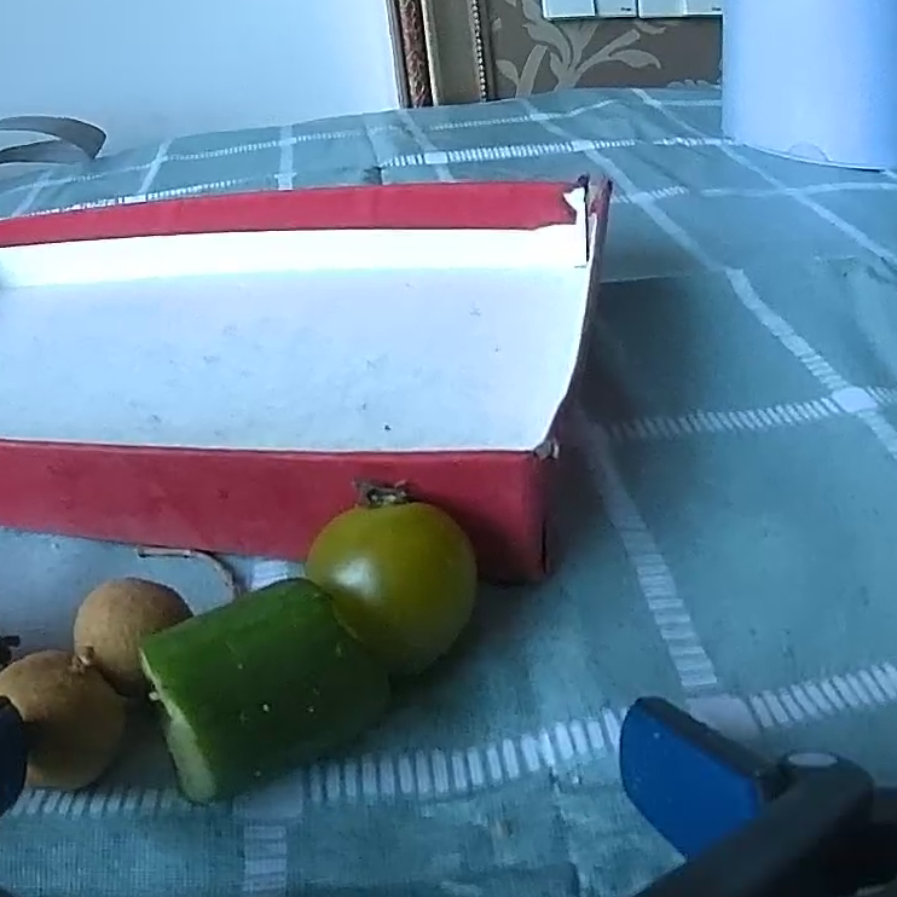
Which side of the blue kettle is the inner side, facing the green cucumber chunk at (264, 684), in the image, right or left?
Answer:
Left
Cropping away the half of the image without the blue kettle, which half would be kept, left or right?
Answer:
Right
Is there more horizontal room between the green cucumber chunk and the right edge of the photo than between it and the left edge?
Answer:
Yes
